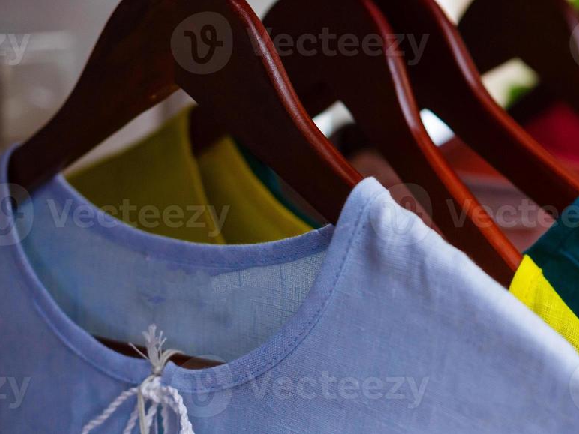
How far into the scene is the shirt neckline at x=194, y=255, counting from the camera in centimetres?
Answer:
89.1 cm
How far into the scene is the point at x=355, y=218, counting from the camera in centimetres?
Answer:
81.2 cm
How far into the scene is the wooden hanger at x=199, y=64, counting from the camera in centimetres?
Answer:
88.3 cm
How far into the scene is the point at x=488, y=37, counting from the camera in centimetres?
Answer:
115.8 cm
